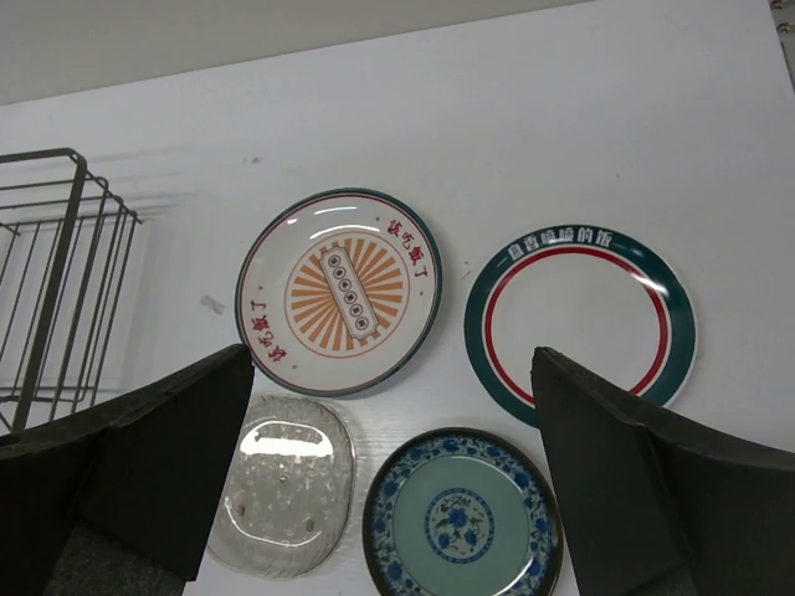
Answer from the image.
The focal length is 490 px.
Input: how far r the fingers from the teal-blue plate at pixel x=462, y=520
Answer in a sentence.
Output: The teal-blue plate at pixel x=462, y=520 is located 27.9 cm from the end effector's fingertips.
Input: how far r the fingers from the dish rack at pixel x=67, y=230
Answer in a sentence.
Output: The dish rack at pixel x=67, y=230 is located 40.6 cm from the end effector's fingertips.
